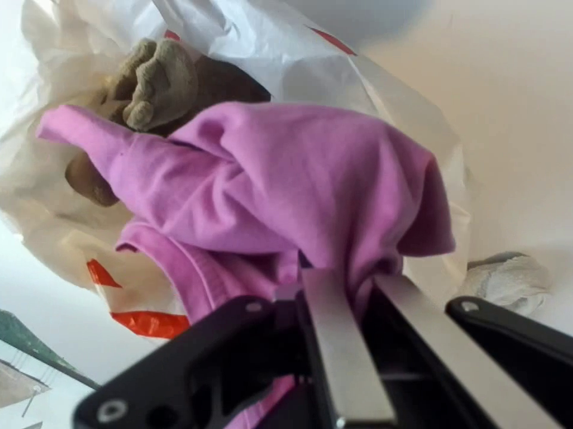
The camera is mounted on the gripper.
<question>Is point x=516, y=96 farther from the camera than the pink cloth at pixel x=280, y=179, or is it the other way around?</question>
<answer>point x=516, y=96</answer>
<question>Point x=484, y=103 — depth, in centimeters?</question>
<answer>about 43.2 cm</answer>
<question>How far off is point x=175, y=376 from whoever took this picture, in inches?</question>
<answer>about 3.4 in</answer>
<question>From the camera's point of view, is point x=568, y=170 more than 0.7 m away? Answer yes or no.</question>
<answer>no</answer>
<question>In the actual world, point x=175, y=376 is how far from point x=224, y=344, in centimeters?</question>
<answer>about 1.5 cm</answer>
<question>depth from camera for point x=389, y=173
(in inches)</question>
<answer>about 5.1 in</answer>
